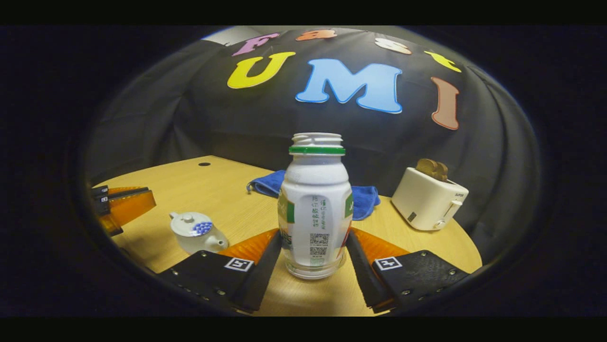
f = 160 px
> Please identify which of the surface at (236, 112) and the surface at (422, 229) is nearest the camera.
Going with the surface at (422, 229).
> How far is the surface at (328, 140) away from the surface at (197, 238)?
The distance is about 17.8 cm.
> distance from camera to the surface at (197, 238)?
13.2 cm from the camera.
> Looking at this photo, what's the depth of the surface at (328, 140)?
Roughly 10.1 cm from the viewpoint.
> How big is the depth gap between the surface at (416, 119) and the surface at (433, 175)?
The surface at (416, 119) sits 10.8 cm further back.
